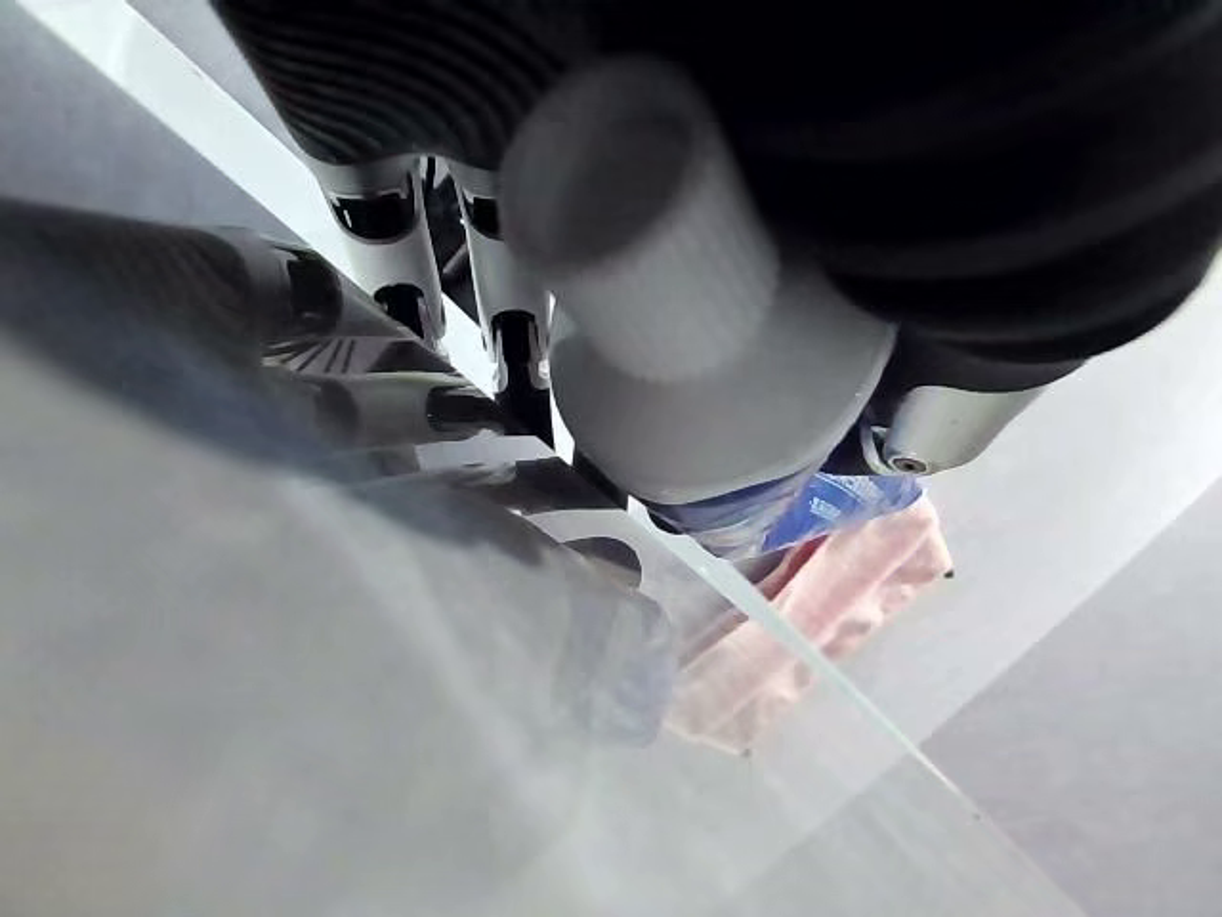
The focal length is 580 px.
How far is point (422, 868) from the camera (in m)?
0.135
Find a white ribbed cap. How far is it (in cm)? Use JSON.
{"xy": [625, 209], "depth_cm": 4.7}
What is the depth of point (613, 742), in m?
0.170
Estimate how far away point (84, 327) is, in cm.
8.5
